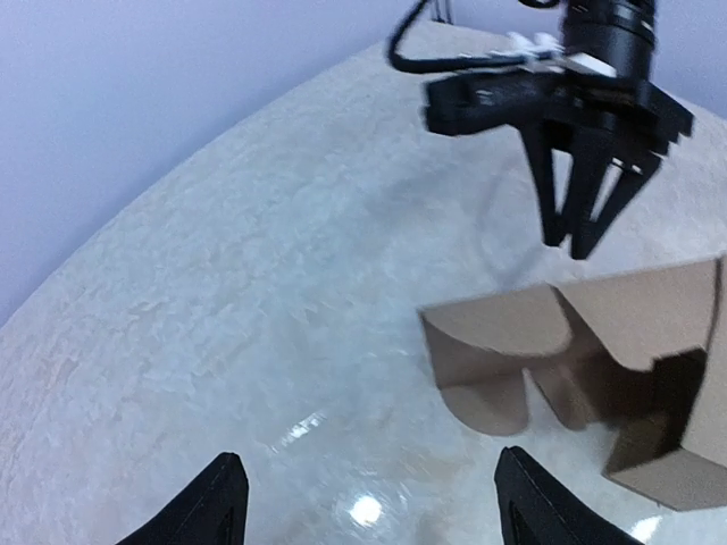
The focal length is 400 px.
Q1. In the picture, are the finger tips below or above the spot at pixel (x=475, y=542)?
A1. above

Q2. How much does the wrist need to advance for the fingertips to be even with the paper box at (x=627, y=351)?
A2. about 0.045 metres

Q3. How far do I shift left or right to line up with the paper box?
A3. right by 0.105 metres

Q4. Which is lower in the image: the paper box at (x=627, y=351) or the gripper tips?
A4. the gripper tips

